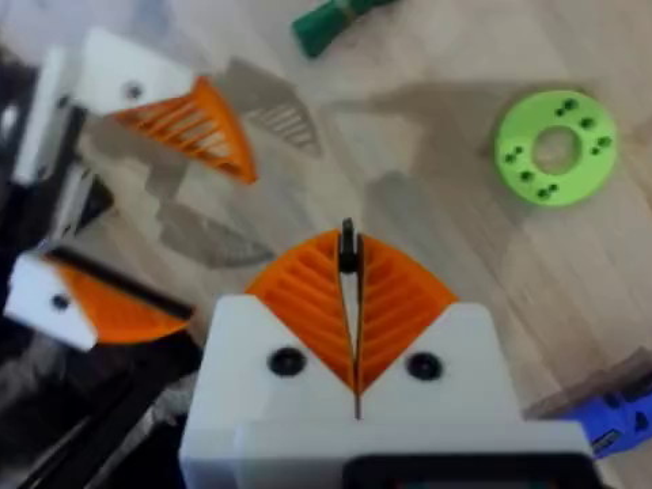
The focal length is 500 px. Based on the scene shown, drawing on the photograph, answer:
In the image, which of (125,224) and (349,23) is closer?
(349,23)

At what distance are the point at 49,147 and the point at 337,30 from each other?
224 millimetres

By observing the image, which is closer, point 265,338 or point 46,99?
point 265,338

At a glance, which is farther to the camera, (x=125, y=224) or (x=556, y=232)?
(x=125, y=224)

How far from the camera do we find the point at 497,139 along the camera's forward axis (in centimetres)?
39.2

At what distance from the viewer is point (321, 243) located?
183mm

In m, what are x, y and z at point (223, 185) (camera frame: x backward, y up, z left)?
(-0.440, 0.052, 0.090)

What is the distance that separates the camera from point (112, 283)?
29.4 centimetres

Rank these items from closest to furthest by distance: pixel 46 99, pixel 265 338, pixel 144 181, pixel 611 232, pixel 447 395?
1. pixel 447 395
2. pixel 265 338
3. pixel 46 99
4. pixel 611 232
5. pixel 144 181

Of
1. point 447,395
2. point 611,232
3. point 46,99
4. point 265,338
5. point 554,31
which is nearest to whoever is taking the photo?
point 447,395

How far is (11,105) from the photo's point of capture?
0.241m

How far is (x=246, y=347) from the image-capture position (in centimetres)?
14.4

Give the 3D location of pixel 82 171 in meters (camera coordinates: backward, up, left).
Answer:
(-0.295, 0.042, 0.142)

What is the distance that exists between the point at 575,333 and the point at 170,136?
368 millimetres

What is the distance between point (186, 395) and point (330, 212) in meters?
1.146

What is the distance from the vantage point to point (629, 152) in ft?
1.246

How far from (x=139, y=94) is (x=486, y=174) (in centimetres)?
27.2

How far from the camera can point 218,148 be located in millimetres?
268

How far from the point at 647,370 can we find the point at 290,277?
0.402 m

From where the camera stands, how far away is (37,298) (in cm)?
28.5

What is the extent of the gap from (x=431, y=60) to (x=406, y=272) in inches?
10.58

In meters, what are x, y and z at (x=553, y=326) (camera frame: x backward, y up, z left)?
(-0.429, -0.072, -0.200)

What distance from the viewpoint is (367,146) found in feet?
1.348
